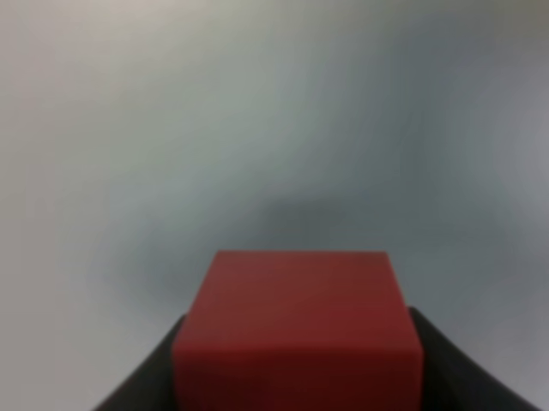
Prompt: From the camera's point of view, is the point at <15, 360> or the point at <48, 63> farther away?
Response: The point at <15, 360>.

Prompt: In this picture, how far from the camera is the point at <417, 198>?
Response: 15.6 cm.

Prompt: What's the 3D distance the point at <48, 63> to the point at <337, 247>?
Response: 9.7 cm.

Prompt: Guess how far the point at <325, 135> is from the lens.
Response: 14.6 cm.

